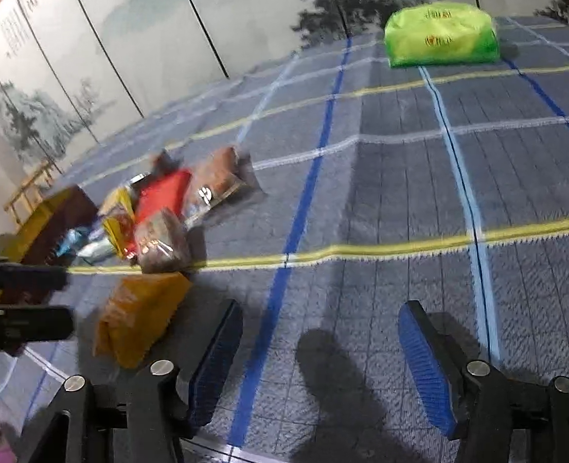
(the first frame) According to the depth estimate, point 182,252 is 23.2 cm from the camera.
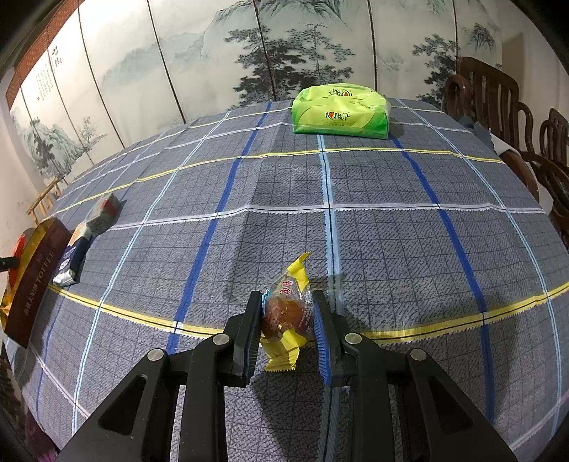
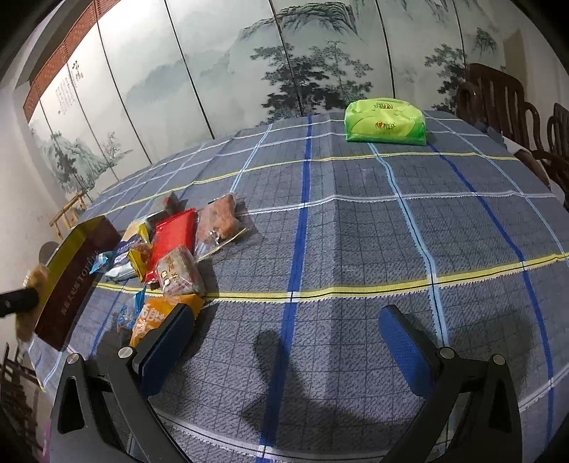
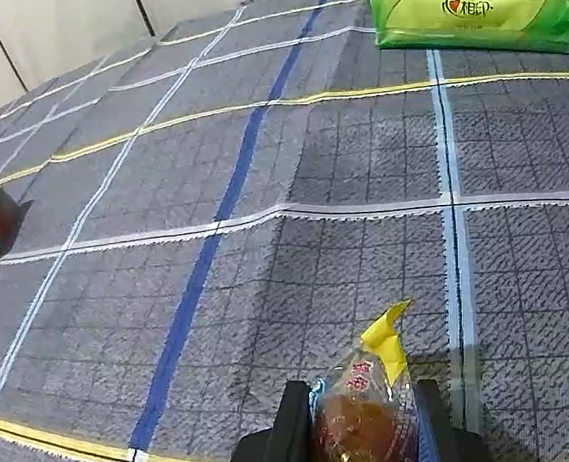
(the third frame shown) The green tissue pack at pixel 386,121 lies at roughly 30.6 cm from the camera.
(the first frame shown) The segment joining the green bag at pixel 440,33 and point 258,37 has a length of 97.9 cm.
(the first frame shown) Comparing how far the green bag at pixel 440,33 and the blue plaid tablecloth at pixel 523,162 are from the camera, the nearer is the blue plaid tablecloth.
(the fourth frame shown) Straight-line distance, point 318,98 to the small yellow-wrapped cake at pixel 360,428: 25.0 cm.
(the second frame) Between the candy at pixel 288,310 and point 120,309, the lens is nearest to the candy at pixel 288,310.
